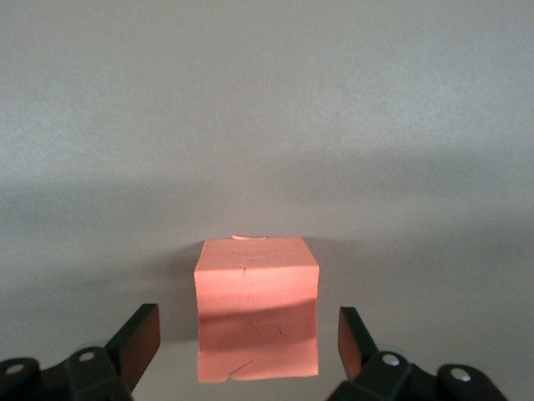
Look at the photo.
**Question:** Find the gripper displacement, left-right and up-down in the camera view, that aligns it with the orange block located at (257, 307). Give it in inches.
**Answer:** Right by 0.2 inches; up by 0.5 inches

